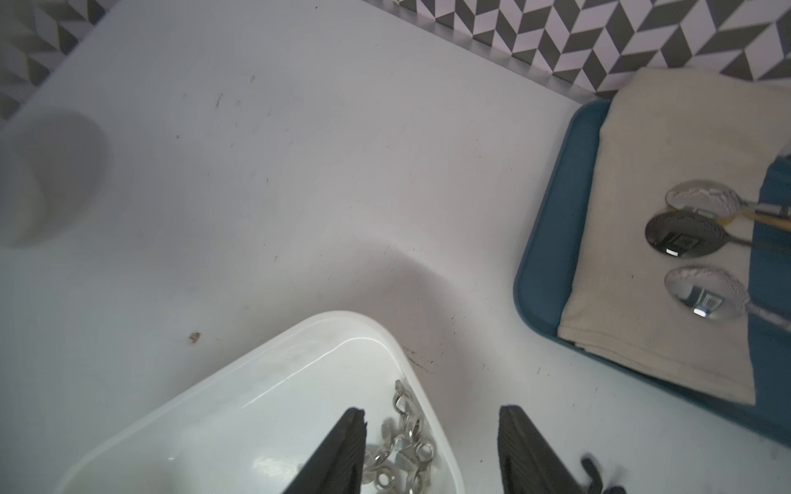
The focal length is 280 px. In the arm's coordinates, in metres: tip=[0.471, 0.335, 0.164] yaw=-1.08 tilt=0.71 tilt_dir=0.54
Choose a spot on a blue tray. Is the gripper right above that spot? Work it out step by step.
Blue tray: at (542, 287)
Spot straight below the gripper: (415, 363)
Gap right in the picture ≈ 0.108 m
Gap up in the picture ≈ 0.059 m
Picture right, in the arm's axes = (cos(yaw), sin(yaw)) = (cos(-1.08), sin(-1.08)) = (0.471, -0.882)
Picture up, in the arm's axes = (-sin(yaw), cos(yaw)) = (0.882, 0.471)
Move = gap right × picture right + gap up × picture up = 0.108 × (0.471, -0.882) + 0.059 × (0.882, 0.471) = (0.103, -0.067) m
Goal = tip + move = (0.471, 0.335) + (0.103, -0.067) = (0.574, 0.268) m
Length of the move = √(0.103² + (-0.067)²) = 0.123 m
Lined up (within 0.02 m)? 0.123 ≥ 0.02, so no
